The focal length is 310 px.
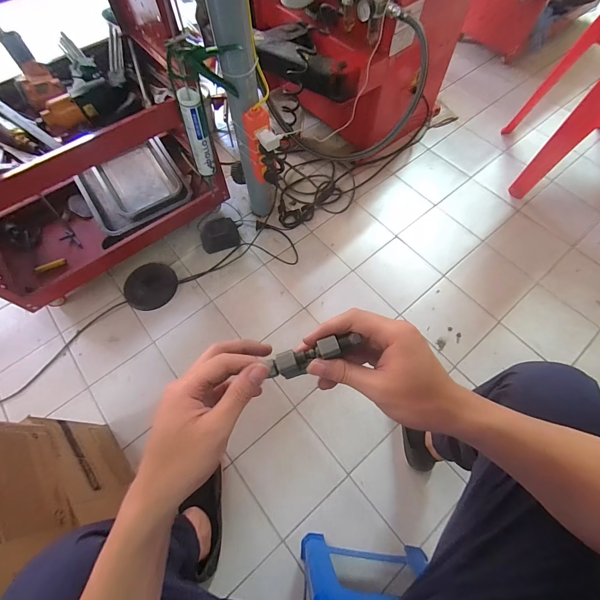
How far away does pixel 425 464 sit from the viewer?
2.270 ft

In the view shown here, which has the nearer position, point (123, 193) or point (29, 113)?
point (29, 113)

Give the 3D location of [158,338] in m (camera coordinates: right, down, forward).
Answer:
(-0.406, 0.112, 0.883)

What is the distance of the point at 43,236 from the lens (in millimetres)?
924

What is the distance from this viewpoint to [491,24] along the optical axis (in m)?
1.242

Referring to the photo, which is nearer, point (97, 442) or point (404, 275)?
point (97, 442)

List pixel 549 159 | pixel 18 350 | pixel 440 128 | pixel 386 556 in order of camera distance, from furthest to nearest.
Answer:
pixel 440 128 > pixel 549 159 > pixel 18 350 > pixel 386 556

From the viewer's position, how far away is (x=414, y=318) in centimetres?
89.1

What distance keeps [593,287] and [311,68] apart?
1.027m

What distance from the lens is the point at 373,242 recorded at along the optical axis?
3.278 feet

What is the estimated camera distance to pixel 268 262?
3.181 feet

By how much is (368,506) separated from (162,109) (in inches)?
49.54

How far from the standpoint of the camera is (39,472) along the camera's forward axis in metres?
0.496

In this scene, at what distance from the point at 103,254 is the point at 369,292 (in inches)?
31.17

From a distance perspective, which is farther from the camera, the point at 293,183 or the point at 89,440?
the point at 293,183

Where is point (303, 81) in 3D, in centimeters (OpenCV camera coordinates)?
(0.9, -60.3, 84.9)

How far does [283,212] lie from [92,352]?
2.324 feet

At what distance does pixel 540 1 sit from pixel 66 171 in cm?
167.9

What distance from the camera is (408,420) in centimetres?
24.3

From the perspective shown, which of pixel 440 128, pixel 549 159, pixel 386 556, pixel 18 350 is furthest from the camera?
pixel 440 128

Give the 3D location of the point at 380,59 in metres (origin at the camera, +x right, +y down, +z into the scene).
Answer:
(0.220, -0.658, 0.843)

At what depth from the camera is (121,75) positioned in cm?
74.6

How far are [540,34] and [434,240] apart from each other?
991 millimetres
